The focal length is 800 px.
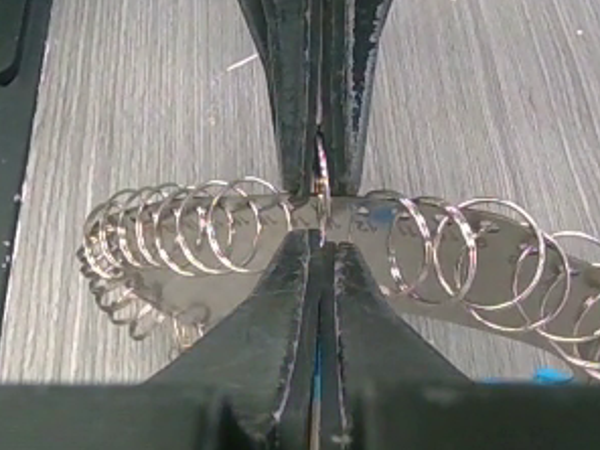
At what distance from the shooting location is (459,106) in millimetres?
395

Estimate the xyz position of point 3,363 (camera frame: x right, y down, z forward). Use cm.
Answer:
(-11.5, 5.3, 31.7)

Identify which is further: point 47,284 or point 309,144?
point 47,284

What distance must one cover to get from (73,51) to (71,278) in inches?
4.85

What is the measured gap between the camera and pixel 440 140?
38.5 cm

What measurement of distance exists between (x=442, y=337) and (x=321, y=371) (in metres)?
0.257

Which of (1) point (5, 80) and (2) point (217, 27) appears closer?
(1) point (5, 80)

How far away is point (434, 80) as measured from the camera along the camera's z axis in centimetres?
40.3

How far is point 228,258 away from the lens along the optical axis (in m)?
0.197

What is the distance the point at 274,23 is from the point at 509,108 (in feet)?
0.908

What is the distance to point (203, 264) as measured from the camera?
20.5 cm

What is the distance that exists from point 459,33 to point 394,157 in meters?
0.092

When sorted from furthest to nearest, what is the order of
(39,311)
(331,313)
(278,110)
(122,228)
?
(39,311) > (122,228) > (278,110) > (331,313)

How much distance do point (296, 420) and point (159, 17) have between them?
367 mm

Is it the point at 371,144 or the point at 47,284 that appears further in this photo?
the point at 371,144

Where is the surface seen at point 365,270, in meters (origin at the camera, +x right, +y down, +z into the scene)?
(0.010, 0.007, 0.125)

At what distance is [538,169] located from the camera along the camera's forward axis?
38.1 centimetres

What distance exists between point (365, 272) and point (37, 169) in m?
0.270

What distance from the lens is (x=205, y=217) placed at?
19.4 centimetres

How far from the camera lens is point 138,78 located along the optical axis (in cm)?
38.8

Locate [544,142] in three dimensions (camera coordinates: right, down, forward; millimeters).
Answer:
(122, -41, 389)

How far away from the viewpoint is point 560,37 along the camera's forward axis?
0.424 m

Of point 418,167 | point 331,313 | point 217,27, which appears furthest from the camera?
point 217,27
